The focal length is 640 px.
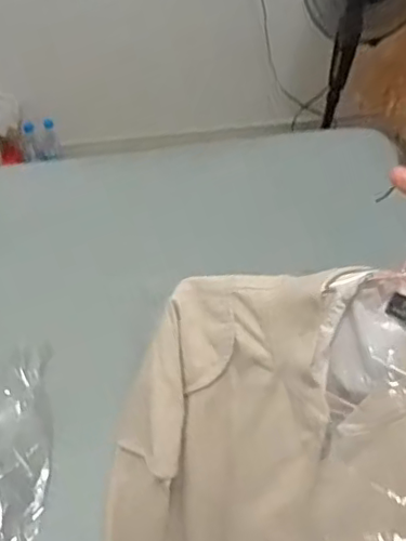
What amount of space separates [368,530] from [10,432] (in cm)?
72.1

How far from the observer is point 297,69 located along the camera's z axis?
2.259 metres

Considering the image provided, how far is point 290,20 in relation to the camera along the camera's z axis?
7.169 ft

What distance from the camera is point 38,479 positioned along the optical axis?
1072 millimetres

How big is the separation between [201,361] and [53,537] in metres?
0.604

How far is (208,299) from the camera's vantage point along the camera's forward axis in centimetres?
63.9

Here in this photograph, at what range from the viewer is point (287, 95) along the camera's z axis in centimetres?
229.1

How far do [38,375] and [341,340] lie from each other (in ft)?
2.521

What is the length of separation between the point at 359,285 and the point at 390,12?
1.529 meters

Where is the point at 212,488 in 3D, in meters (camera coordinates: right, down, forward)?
(0.011, 0.227, 0.635)

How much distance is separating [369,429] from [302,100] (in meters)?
1.859

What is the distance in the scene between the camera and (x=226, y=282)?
62.8cm

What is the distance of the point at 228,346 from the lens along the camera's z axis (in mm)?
631

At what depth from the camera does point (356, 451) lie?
1.920 ft

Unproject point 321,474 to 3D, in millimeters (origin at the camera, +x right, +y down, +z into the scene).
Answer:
(115, 198, 597)

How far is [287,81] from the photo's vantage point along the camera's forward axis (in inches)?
89.83

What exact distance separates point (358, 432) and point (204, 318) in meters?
0.186

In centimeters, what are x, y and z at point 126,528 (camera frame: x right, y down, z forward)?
(-8.6, 28.9, 67.5)
